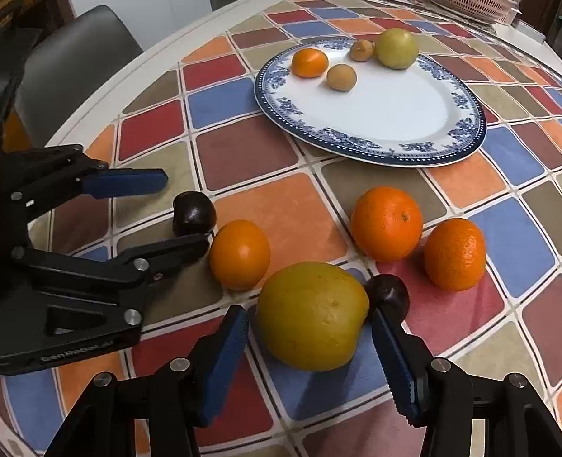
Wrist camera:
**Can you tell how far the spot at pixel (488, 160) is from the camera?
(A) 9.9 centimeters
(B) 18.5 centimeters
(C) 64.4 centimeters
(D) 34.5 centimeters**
(B) 18.5 centimeters

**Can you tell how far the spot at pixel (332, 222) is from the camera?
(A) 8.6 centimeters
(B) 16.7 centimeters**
(B) 16.7 centimeters

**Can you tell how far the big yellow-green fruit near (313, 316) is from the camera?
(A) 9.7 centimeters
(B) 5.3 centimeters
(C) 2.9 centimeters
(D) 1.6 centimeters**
(A) 9.7 centimeters

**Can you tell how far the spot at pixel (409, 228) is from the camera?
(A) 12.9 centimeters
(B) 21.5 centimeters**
(A) 12.9 centimeters

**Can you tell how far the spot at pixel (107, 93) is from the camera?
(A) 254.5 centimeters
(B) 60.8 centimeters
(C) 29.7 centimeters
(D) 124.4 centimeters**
(C) 29.7 centimeters

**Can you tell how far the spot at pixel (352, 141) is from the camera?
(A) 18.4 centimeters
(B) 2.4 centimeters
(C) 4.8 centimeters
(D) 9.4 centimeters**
(A) 18.4 centimeters

